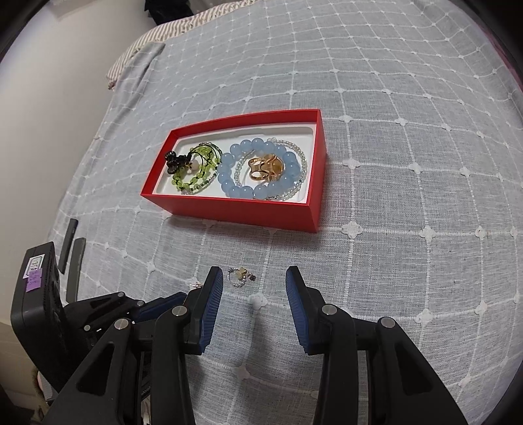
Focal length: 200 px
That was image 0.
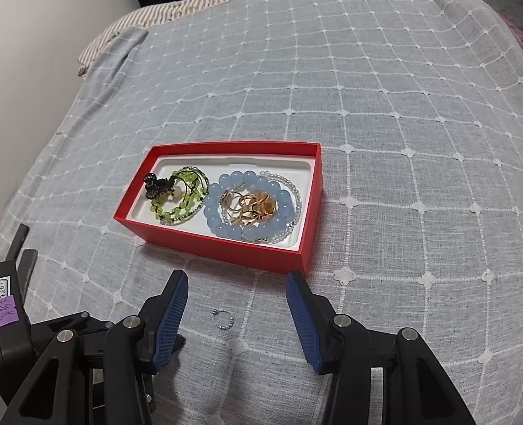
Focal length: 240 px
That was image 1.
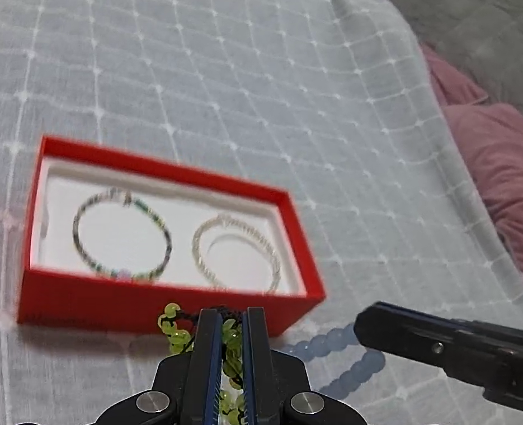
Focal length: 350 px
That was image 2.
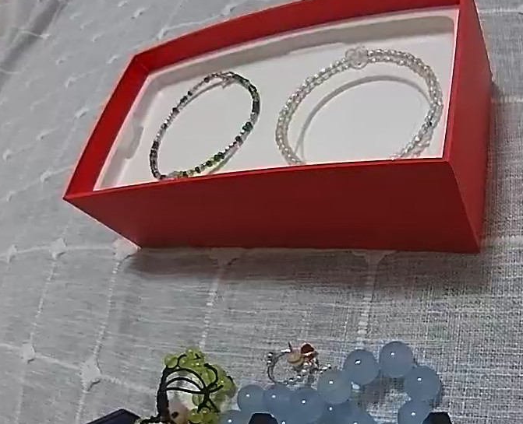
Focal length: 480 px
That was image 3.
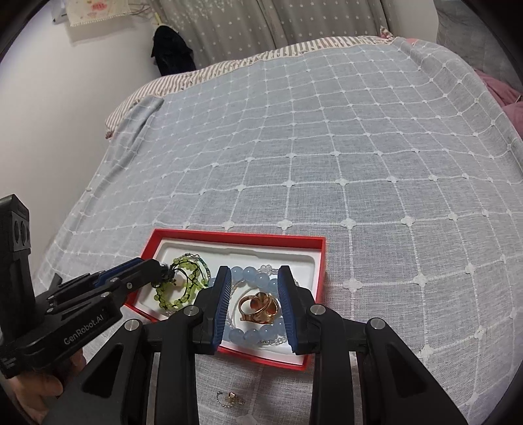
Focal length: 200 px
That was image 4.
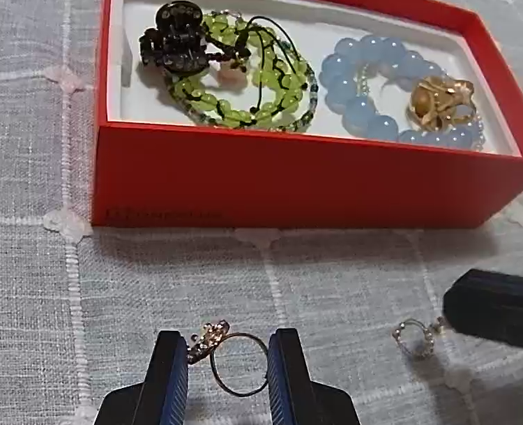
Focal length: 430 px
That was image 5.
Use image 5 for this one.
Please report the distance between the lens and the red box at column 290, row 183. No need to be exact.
169 mm
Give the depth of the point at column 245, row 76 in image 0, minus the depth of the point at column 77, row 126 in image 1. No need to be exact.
-208 mm
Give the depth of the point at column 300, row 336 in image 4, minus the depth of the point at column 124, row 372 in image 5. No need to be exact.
-84 mm
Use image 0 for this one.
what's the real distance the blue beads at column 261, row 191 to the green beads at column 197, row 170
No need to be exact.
84 mm
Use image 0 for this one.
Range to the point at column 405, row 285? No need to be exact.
117 mm
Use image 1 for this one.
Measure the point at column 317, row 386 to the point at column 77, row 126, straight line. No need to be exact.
816 mm
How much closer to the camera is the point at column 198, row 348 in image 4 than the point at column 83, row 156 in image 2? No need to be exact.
168 mm
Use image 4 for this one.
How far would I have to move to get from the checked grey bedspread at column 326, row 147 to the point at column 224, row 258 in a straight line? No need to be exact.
252 mm
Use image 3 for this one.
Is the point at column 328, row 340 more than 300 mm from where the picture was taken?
No
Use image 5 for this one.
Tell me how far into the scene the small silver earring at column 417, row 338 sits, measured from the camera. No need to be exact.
191 mm
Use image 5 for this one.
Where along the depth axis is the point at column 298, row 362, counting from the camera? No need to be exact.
106 mm
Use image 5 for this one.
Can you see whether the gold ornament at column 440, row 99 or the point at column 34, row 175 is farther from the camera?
The gold ornament at column 440, row 99
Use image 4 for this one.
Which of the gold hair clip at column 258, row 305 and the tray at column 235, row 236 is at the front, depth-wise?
The gold hair clip
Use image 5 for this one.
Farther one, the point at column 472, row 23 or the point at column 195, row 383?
The point at column 472, row 23
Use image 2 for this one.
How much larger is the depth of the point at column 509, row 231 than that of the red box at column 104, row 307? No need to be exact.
438 mm
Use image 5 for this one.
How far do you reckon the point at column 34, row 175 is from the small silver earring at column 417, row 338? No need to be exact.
158 mm
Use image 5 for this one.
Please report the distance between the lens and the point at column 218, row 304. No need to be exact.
173 mm
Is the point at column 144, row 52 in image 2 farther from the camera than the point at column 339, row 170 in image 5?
Yes
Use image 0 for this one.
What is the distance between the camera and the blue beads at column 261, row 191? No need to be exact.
156 mm
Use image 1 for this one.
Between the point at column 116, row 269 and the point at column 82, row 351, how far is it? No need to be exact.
199 mm
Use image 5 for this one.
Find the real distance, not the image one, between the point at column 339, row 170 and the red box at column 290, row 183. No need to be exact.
17 mm
